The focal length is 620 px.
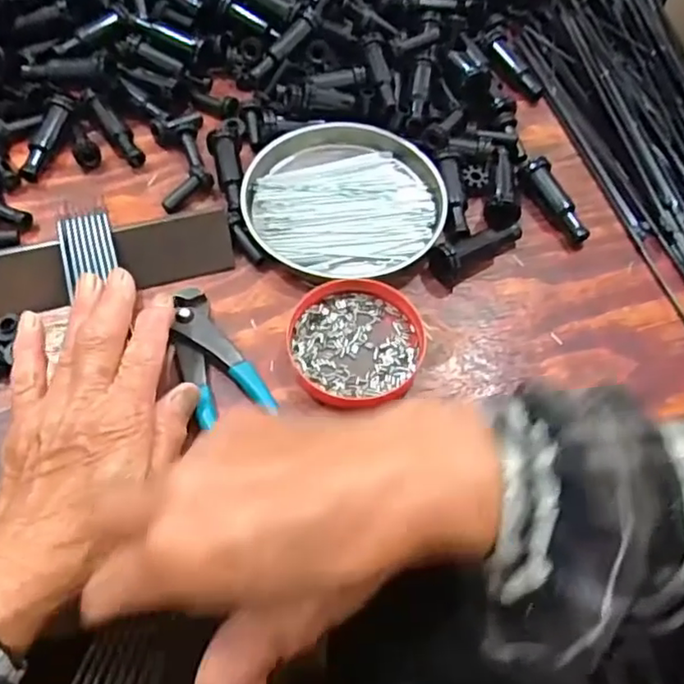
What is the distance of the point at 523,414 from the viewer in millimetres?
218

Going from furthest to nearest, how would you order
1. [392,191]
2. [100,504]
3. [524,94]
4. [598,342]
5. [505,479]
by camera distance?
[524,94]
[392,191]
[598,342]
[100,504]
[505,479]

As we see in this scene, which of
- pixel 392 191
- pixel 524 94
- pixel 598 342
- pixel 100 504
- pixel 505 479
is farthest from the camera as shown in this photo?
pixel 524 94

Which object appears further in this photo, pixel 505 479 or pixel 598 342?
pixel 598 342

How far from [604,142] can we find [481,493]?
379 millimetres

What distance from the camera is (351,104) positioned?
0.459 metres

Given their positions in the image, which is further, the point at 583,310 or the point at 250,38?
the point at 250,38

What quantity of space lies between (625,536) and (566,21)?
1.620ft

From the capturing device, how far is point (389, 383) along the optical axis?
0.364 meters

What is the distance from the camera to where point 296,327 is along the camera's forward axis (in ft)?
1.243

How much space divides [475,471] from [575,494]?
0.101 feet

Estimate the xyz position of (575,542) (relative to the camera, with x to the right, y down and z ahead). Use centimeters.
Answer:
(7.1, 6.1, 19.0)

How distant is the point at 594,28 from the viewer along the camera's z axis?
526mm

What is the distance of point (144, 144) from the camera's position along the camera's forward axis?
46.5cm

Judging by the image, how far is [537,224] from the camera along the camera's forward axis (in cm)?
44.0

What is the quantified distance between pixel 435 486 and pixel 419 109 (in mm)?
328

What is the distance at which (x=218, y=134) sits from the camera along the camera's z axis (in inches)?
17.56

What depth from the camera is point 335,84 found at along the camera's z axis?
0.461 m

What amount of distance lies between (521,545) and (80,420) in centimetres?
20.9

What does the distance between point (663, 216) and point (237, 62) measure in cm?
33.8

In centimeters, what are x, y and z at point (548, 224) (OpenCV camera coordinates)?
(14.5, -8.3, 43.9)

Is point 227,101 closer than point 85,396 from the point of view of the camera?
No

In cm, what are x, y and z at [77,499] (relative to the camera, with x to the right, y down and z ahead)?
(-11.9, 7.1, 28.1)
